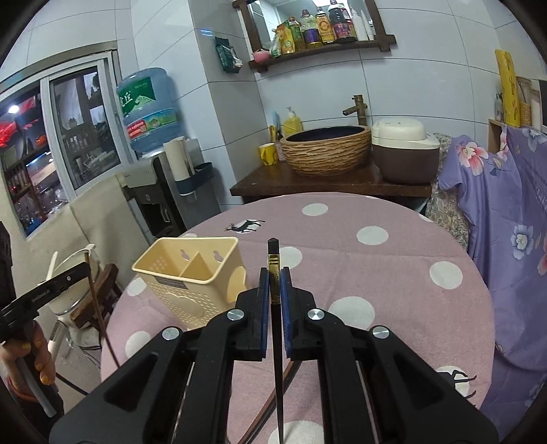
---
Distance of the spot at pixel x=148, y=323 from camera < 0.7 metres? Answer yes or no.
Yes.
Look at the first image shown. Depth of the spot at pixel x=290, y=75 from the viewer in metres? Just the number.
0.925
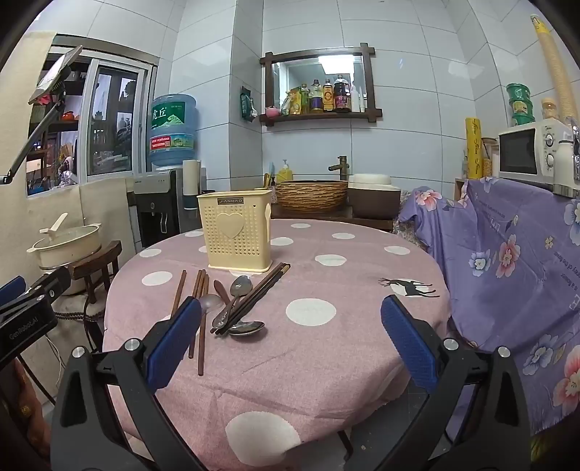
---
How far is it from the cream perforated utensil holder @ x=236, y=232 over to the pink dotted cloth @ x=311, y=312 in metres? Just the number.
0.212
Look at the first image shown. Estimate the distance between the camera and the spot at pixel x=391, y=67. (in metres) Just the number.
0.682
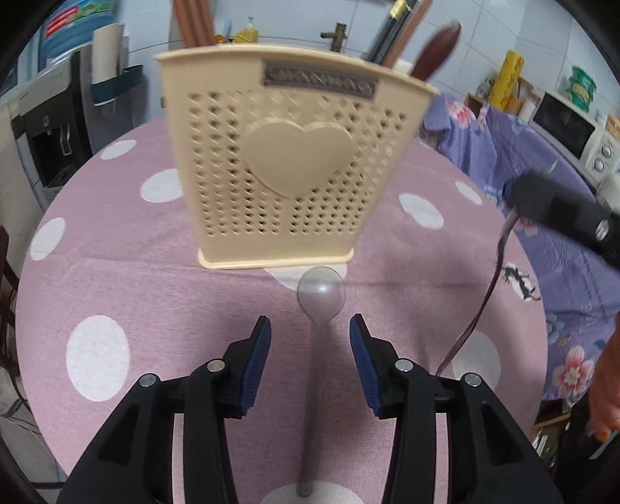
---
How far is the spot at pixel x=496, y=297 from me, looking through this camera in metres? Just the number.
0.215
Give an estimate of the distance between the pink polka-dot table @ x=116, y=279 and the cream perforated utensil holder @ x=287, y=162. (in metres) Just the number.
0.168
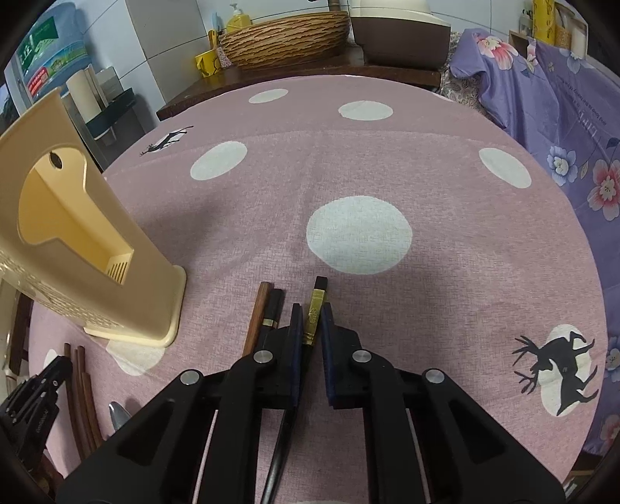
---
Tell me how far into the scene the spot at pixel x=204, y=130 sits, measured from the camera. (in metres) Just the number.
0.310
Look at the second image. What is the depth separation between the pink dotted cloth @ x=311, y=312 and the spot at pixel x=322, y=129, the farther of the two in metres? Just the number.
0.984
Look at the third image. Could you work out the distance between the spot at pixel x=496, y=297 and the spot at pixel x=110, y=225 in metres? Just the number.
0.436
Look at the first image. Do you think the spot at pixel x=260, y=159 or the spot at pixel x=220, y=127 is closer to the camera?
spot at pixel x=220, y=127
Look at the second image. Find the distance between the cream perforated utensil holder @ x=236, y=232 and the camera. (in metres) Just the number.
0.422
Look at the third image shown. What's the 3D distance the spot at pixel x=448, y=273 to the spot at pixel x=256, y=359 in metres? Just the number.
0.219
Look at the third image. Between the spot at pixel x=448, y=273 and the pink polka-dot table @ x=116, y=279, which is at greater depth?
spot at pixel x=448, y=273
